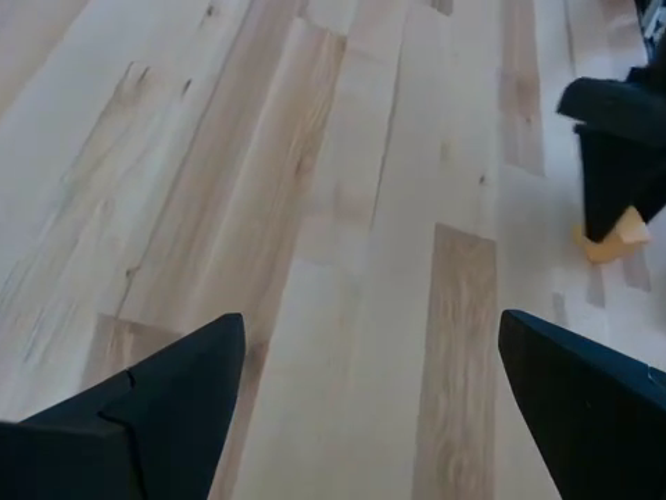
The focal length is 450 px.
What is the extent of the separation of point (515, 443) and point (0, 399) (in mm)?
258

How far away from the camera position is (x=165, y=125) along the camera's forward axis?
0.903ft

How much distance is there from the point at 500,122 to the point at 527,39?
131 millimetres

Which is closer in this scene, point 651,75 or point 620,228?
point 651,75

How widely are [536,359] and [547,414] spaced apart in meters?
0.011

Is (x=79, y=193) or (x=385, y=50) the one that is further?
(x=385, y=50)

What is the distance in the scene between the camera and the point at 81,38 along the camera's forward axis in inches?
11.22

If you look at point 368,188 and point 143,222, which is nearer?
point 143,222

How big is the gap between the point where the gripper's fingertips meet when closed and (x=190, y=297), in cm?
15.1

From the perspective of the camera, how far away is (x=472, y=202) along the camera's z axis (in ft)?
1.056

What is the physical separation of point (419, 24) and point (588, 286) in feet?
0.851

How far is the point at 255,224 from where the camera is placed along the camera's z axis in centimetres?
26.4

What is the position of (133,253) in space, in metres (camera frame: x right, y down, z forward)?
(-0.105, 0.002, 0.236)

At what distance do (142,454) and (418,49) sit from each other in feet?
1.271

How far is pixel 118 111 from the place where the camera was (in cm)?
27.0

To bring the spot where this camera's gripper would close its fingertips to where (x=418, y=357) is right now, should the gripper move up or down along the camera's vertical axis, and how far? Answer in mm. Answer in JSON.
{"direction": "down", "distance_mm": 41}

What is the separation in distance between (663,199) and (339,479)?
297mm

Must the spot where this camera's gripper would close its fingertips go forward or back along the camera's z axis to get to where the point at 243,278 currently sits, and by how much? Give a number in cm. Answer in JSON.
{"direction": "forward", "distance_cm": 13.8}

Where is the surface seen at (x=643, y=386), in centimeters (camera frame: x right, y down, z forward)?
(4.6, 2.1, 6.7)

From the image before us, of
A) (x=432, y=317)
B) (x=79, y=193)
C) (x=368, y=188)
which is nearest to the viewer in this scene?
(x=79, y=193)

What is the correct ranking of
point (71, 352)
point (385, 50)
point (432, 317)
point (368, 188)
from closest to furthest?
1. point (71, 352)
2. point (432, 317)
3. point (368, 188)
4. point (385, 50)

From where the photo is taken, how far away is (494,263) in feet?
0.994

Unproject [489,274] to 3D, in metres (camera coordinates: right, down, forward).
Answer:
(0.103, 0.016, 0.298)

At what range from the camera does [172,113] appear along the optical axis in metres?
0.281

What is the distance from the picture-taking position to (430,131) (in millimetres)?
340

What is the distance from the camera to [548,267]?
12.42 inches

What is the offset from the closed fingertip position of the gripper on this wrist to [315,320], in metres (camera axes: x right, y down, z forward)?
(-0.019, 0.018, 0.139)
